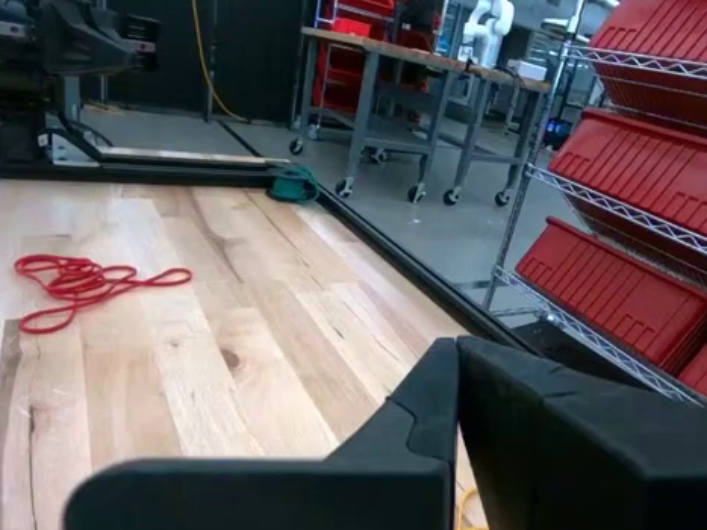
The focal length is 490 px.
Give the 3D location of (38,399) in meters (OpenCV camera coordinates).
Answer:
(-0.186, 0.080, 0.311)

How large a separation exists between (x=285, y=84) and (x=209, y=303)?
13.387 ft

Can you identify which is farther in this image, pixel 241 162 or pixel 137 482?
pixel 241 162

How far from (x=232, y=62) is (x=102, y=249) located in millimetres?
3936

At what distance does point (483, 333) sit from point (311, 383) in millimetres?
181

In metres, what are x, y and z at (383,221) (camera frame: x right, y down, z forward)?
(0.198, -0.268, 3.063)

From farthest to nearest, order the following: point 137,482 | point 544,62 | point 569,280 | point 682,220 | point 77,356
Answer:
point 544,62 → point 569,280 → point 682,220 → point 77,356 → point 137,482

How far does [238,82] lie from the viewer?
410.5cm

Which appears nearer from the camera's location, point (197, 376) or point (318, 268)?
point (197, 376)

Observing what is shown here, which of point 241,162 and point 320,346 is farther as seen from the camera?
point 241,162

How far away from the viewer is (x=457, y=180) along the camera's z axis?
3793mm

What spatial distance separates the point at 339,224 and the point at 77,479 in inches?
18.23

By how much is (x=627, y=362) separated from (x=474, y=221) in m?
2.312

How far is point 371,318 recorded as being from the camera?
463 mm

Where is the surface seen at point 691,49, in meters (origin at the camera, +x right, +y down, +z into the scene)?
(0.754, -0.484, 1.016)

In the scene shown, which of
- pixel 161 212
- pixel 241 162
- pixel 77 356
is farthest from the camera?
pixel 241 162

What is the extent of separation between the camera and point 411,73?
3.561 m

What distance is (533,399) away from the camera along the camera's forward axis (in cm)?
6.5

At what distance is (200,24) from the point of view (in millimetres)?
3878

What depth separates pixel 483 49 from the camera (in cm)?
317.5

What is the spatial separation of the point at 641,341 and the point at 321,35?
2756 millimetres

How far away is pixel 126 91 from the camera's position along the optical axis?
13.099 feet

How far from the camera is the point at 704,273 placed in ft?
3.497
